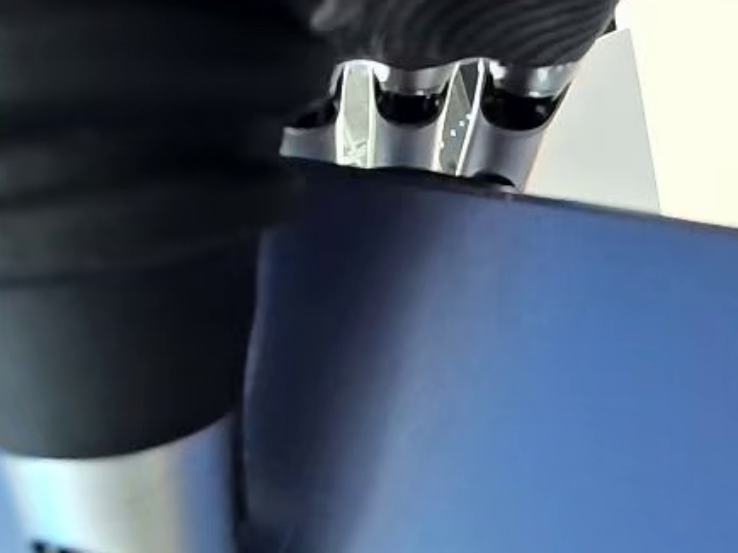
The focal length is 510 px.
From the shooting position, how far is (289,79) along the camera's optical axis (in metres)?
0.065

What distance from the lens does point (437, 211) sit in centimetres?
10.7

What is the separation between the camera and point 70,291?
6.0cm

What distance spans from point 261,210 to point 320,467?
0.056m

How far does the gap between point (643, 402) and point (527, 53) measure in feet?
0.250

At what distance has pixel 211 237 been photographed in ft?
0.214

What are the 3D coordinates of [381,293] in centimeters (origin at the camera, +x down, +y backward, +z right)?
(0.4, -10.5, 0.2)

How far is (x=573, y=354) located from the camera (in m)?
0.101

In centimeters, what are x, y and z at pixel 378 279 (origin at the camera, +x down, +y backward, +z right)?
(0.1, -10.5, 0.2)

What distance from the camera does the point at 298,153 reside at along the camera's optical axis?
132 millimetres

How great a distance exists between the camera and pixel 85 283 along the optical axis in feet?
0.197

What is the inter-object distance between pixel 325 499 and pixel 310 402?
19mm

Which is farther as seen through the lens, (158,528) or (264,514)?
(264,514)

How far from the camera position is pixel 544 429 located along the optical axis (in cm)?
9.8

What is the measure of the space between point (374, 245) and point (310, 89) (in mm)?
43

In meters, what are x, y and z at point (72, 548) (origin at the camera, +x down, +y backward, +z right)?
(0.043, -0.074, -0.047)

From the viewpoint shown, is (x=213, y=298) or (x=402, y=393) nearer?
(x=213, y=298)

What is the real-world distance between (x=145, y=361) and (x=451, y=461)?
6.0 centimetres

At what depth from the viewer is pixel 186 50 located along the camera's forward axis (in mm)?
57

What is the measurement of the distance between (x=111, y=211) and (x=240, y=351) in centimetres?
3.0
